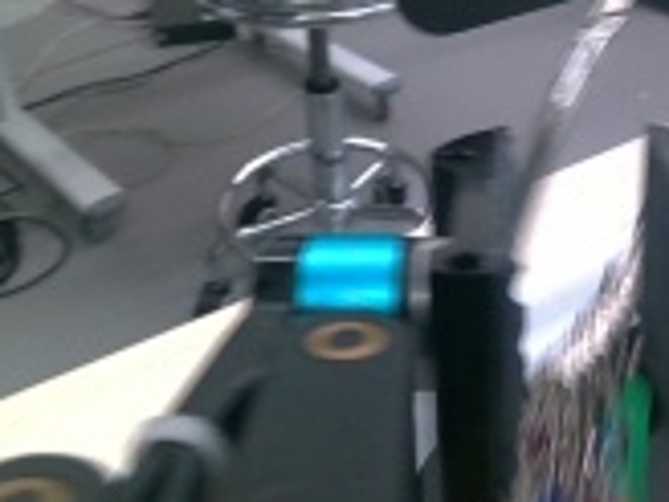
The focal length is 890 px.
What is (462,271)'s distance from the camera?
0.265ft

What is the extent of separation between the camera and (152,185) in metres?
1.595

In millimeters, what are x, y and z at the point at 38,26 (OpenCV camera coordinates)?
(-664, -519, 2162)

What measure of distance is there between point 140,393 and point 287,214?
3.555ft

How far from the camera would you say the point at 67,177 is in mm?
1525

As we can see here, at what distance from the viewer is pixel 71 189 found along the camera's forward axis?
1.496 m

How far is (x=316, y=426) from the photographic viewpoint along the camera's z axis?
2.51 inches

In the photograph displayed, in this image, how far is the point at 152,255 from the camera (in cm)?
144.4

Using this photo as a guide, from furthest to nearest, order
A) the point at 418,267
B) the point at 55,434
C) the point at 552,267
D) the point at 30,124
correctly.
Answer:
the point at 30,124 > the point at 552,267 > the point at 55,434 > the point at 418,267

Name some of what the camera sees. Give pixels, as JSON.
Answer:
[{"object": "silver ring", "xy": [577, 63]}]

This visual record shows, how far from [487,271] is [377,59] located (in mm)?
1900

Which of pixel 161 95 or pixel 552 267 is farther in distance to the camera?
pixel 161 95

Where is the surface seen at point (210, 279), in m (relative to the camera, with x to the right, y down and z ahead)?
(-0.177, 0.041, 1.380)

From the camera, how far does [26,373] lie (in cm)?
126.3

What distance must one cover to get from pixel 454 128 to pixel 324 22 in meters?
0.746

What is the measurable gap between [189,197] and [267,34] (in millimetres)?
548

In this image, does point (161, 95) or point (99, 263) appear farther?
point (161, 95)

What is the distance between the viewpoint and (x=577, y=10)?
208.9 centimetres
